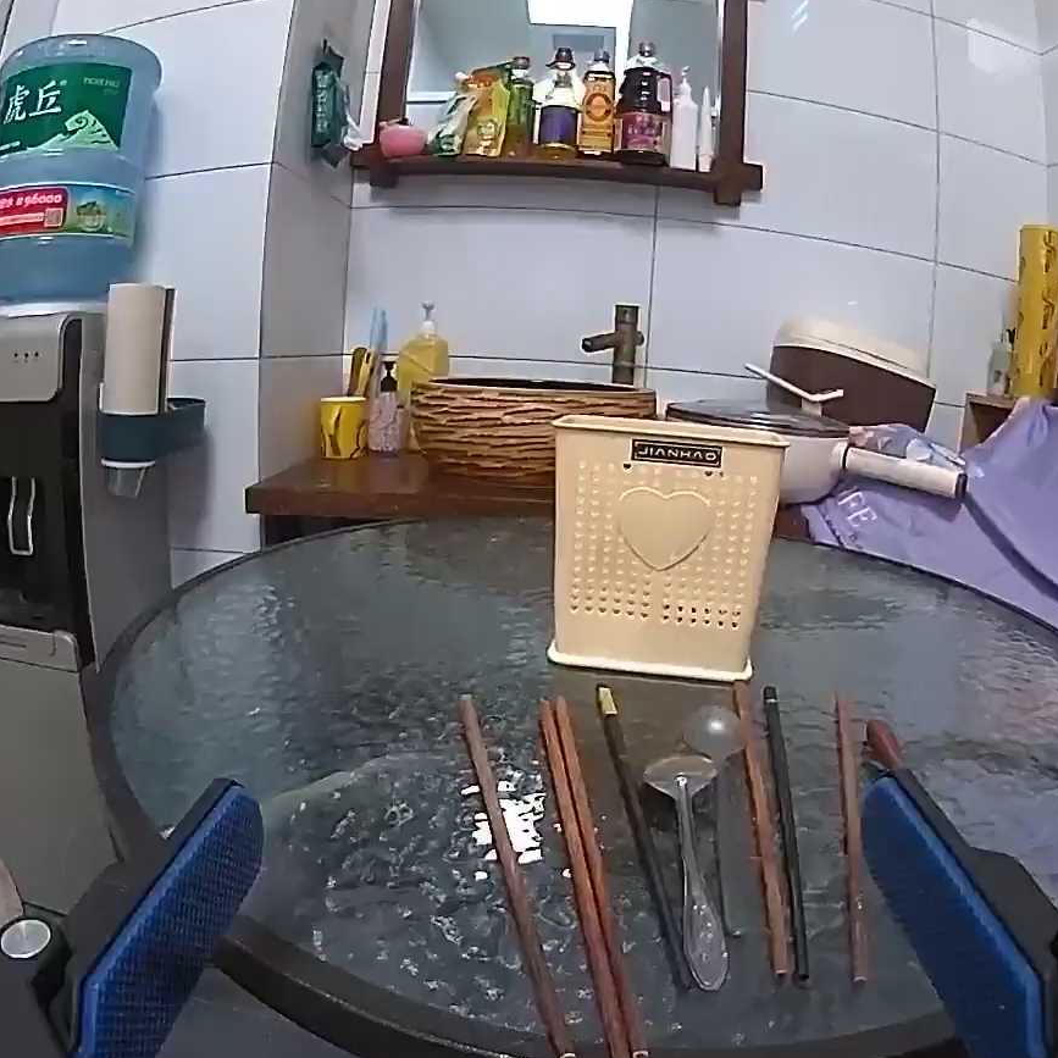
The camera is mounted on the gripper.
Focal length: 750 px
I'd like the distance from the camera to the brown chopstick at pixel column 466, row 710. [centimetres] From the viewpoint of this photo, the brown chopstick at pixel column 466, row 710 is 41.6 centimetres away.
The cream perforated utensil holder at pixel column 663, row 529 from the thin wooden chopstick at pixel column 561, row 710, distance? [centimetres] The distance of the cream perforated utensil holder at pixel column 663, row 529 from the thin wooden chopstick at pixel column 561, row 710 is about 12.6 centimetres.
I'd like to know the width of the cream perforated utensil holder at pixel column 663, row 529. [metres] The cream perforated utensil holder at pixel column 663, row 529 has a width of 0.131 metres.
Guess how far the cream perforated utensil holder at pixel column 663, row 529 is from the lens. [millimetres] Relative to the camera, the cream perforated utensil holder at pixel column 663, row 529 sits at a depth of 450 millimetres.
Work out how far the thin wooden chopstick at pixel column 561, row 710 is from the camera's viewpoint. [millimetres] From the viewpoint of this photo, the thin wooden chopstick at pixel column 561, row 710 is 409 millimetres away.
